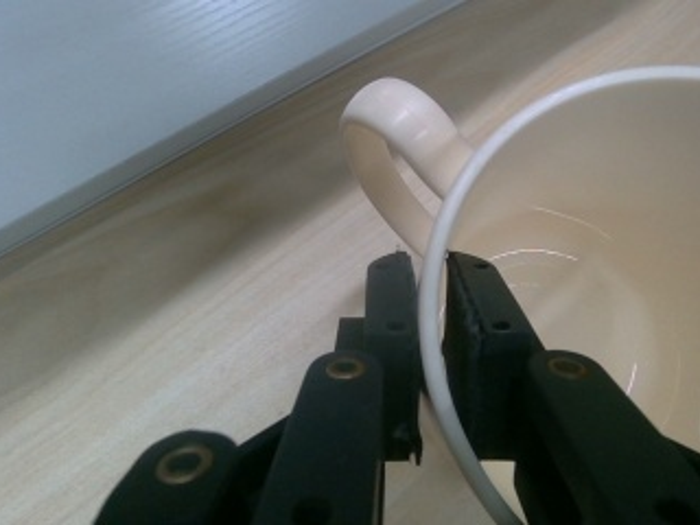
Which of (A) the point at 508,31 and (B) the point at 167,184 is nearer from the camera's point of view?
(B) the point at 167,184

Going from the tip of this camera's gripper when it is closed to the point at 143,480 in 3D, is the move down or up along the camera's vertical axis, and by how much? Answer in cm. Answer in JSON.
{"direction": "down", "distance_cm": 1.7}

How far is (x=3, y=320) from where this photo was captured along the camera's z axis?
15.8 cm

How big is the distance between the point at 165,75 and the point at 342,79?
6.8 cm

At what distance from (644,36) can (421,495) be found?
0.224m

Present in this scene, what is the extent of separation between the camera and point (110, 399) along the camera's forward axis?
15.0cm

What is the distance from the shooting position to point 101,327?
0.518 ft

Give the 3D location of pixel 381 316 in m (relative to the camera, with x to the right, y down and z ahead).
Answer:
(0.006, 0.009, 0.084)

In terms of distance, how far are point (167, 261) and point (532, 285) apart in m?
0.126

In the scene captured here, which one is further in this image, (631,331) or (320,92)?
(320,92)

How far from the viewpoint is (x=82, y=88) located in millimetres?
175

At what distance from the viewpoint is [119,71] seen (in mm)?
178

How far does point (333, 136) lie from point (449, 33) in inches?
3.03

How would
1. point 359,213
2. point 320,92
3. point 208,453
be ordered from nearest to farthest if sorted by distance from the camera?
1. point 208,453
2. point 359,213
3. point 320,92

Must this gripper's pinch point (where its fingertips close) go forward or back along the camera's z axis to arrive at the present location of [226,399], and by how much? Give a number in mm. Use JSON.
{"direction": "forward", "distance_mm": 37}

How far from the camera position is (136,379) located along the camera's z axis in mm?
152

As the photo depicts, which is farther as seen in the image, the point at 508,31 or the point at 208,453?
the point at 508,31

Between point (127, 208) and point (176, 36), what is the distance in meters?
0.069

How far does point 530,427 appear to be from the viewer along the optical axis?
2.75 inches

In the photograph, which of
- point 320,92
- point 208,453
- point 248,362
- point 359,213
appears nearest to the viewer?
point 208,453

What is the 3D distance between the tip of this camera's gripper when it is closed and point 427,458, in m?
0.061

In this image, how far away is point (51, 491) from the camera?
0.140 metres

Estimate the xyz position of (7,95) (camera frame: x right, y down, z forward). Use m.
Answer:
(-0.119, -0.059, 0.173)

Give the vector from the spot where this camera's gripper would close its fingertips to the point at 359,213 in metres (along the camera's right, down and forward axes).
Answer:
(-0.013, -0.026, 0.063)

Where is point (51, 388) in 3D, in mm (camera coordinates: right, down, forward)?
(-91, 38, 150)

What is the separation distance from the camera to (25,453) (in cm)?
14.4
